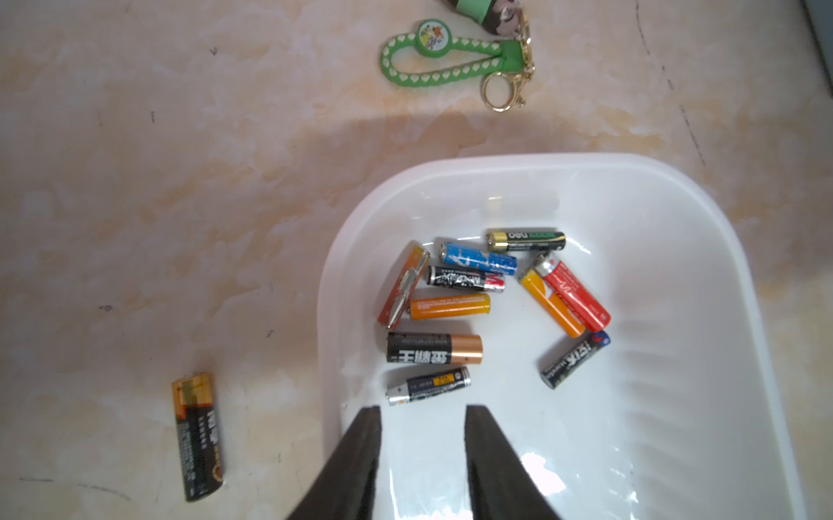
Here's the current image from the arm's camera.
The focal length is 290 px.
**Tool frame: the storage box at 630,212's up/down offset from the tool axis?**
0.040 metres up.

**to reach the storage box at 630,212 do the jaws go right?**
Yes.

**Tell the distance of the fingers tips to the white tray at 677,180.**
About 0.137 metres.

**From the tips of the fingers, how far forward along the approach axis is the storage box at 630,212?**
About 0.080 metres.

